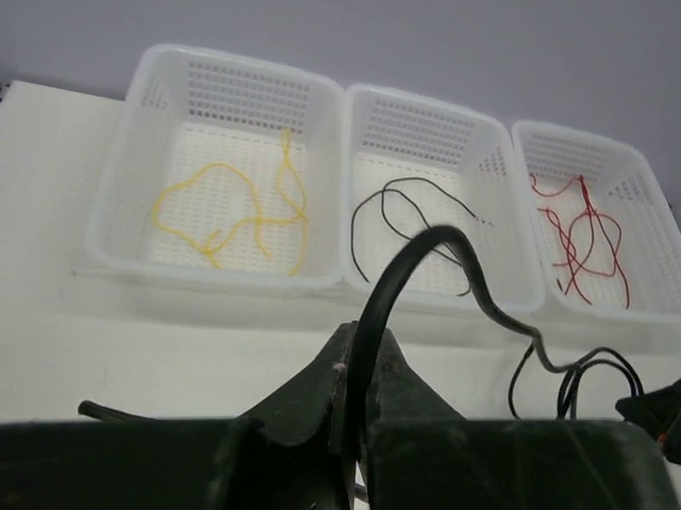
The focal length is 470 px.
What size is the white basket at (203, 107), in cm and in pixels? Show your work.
Real size ≈ 25.6 cm
Opposite edges: (110, 152), (339, 192)
Size in the image = √((339 − 110)² + (192 − 152)²) = 232 px
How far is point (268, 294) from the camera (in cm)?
57.9
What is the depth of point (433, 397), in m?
0.089
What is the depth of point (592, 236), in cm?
80.8
